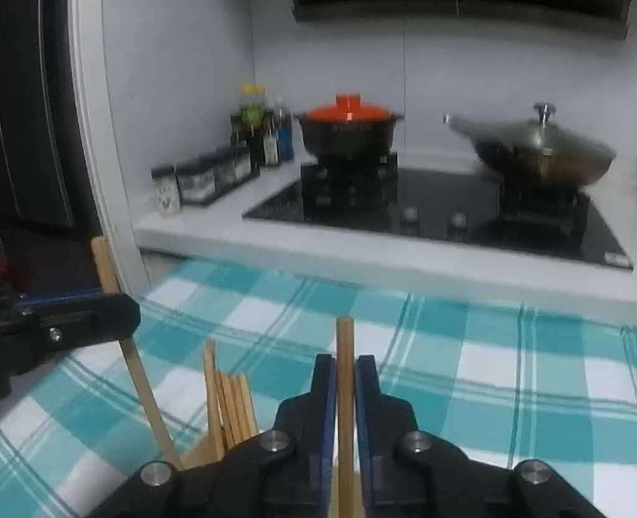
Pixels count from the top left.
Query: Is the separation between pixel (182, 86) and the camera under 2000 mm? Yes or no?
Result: yes
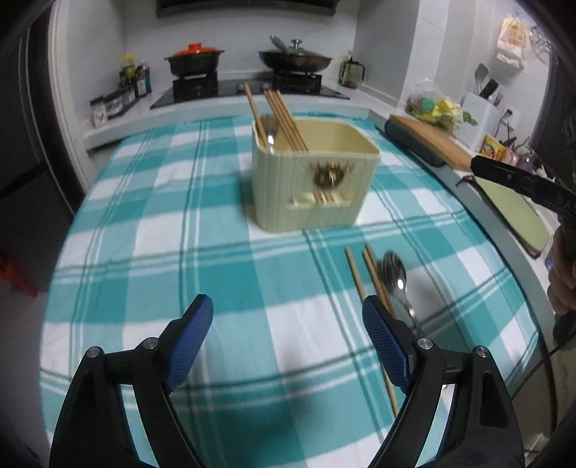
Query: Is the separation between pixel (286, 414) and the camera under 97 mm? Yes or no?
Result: no
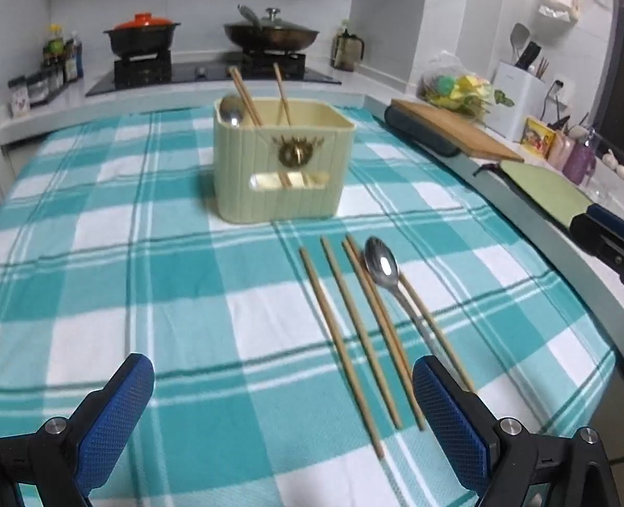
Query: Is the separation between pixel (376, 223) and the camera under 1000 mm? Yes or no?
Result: yes
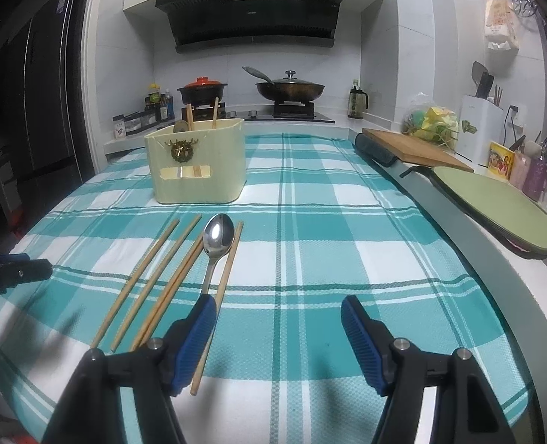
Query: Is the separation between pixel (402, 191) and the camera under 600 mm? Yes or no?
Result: yes
